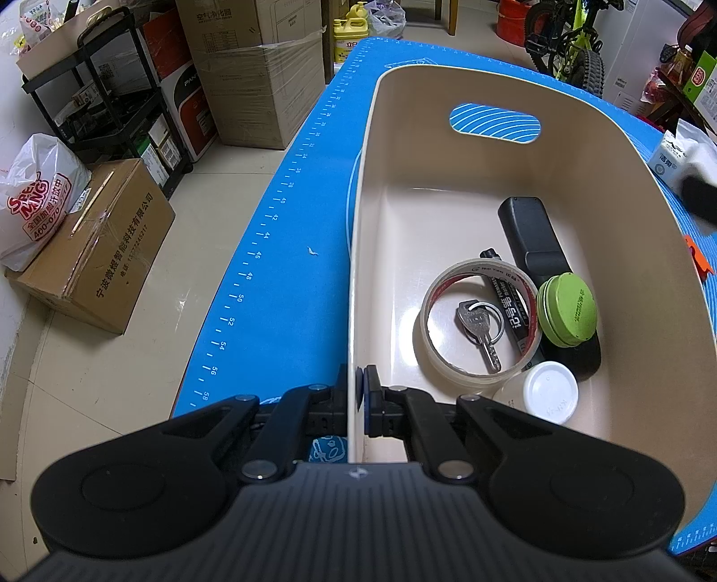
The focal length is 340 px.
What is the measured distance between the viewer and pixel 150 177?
70.3cm

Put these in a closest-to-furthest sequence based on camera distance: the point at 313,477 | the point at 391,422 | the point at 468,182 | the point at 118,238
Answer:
the point at 313,477 → the point at 391,422 → the point at 468,182 → the point at 118,238

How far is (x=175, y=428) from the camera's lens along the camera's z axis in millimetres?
66

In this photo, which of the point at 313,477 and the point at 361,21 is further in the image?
the point at 361,21

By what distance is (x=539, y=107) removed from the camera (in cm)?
20.9

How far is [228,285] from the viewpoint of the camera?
250mm

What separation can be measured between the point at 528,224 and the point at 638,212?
10.2 centimetres

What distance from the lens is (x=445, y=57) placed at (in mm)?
424

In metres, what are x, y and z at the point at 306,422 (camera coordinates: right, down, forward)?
(-0.015, 0.037, 0.088)

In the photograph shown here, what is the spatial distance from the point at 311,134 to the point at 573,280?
0.29 m

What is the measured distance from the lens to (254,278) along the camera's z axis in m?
0.25

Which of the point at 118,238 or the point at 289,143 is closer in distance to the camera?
the point at 118,238

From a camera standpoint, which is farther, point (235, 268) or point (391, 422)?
point (235, 268)

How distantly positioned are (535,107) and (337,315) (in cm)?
22.9

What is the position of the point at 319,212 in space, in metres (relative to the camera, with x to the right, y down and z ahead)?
(-0.036, -0.068, 0.281)

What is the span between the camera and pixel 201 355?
22.5 cm

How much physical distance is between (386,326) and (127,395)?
0.73 meters

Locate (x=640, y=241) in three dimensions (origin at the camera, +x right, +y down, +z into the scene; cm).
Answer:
(20.3, -3.6, 17.7)

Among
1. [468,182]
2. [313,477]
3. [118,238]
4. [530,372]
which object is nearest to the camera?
[313,477]

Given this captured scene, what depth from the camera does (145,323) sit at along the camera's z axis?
0.71 m

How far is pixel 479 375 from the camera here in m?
0.20

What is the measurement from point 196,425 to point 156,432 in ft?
0.04

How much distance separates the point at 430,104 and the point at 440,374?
196 mm
